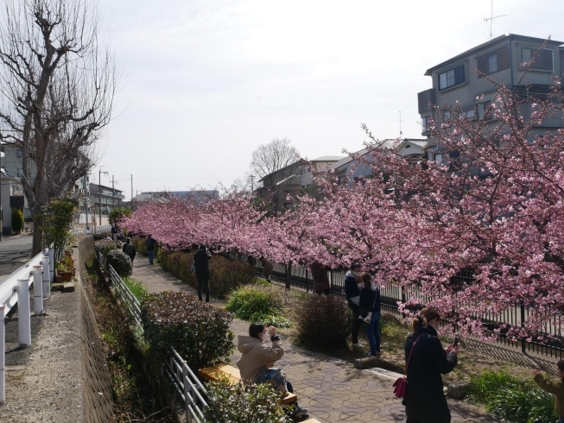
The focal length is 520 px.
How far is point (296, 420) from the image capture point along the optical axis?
5262 mm

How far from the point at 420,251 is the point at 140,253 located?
105 ft

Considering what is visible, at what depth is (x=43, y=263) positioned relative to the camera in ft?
27.1

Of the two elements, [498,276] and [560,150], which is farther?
[560,150]

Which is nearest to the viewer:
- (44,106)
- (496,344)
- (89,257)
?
(496,344)

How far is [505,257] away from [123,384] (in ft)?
22.1

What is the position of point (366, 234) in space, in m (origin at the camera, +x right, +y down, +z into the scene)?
(1.85, 0.50, 11.38)

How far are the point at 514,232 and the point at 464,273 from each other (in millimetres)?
3807

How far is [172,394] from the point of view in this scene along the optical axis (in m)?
6.76

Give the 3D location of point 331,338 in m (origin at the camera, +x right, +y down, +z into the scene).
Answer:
(0.90, 2.34, 9.52)

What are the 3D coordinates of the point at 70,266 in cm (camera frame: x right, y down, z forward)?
(-488, 126, 1198)

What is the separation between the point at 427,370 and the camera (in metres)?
4.73

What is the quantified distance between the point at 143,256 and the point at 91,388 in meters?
31.3

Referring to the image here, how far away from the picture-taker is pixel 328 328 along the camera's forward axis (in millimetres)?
9523

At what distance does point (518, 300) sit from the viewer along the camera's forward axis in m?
5.71

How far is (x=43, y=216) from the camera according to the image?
45.6 feet

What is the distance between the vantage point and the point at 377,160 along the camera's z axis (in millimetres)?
9422

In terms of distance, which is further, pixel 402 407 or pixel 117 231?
pixel 117 231

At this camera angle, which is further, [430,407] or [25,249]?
[25,249]

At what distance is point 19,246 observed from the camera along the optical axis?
28.8 meters

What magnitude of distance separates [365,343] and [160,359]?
4295 millimetres

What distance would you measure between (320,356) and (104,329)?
20.6 ft

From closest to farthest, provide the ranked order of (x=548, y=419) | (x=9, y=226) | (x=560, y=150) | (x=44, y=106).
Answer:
(x=548, y=419) → (x=560, y=150) → (x=44, y=106) → (x=9, y=226)
